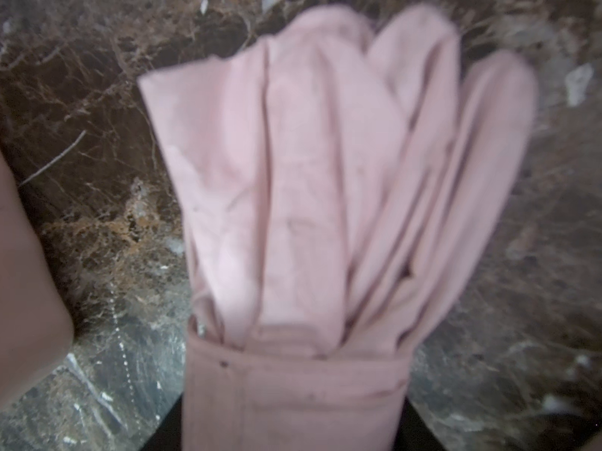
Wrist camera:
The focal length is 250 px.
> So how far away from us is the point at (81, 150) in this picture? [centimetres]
The depth is 10.5 centimetres.
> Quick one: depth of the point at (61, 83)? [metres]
It's about 0.103 metres away.
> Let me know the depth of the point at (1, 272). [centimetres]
Depth: 8.7 centimetres.
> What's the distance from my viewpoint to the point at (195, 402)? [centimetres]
Somewhere near 5.6 centimetres.
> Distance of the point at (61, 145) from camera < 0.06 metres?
no
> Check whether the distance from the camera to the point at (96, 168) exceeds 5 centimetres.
yes
